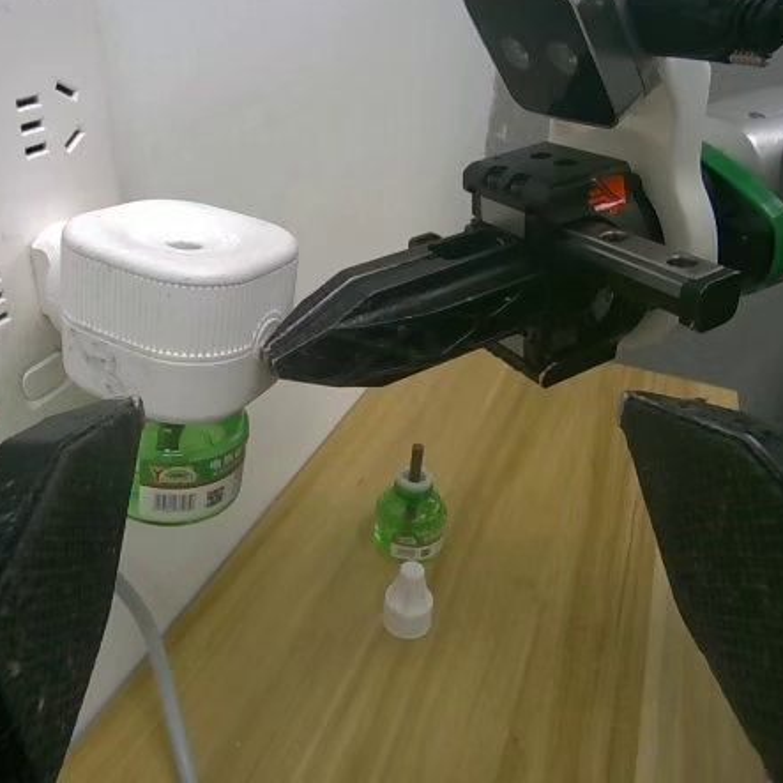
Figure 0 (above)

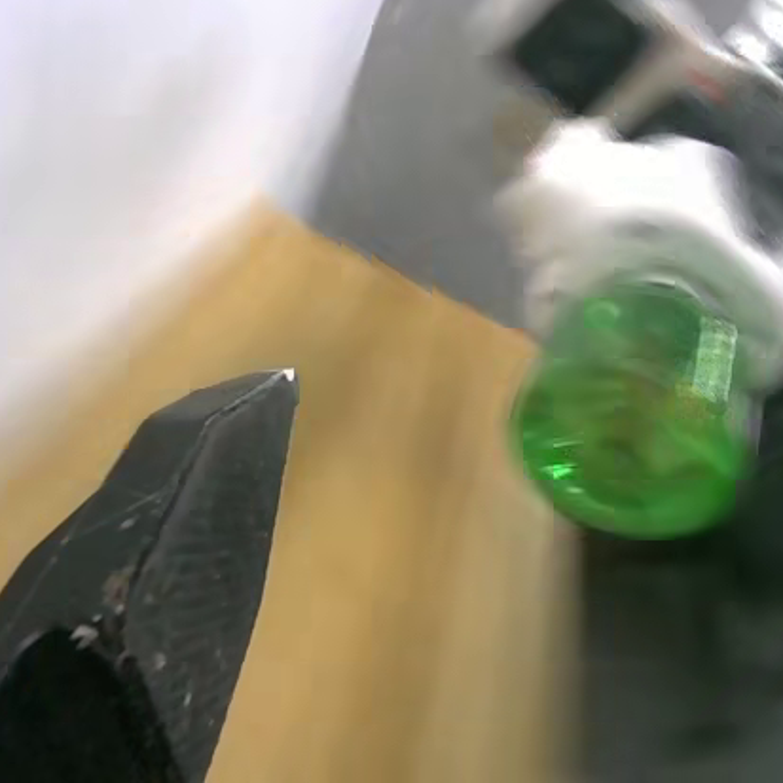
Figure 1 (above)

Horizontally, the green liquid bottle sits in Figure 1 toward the right.
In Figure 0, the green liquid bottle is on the left.
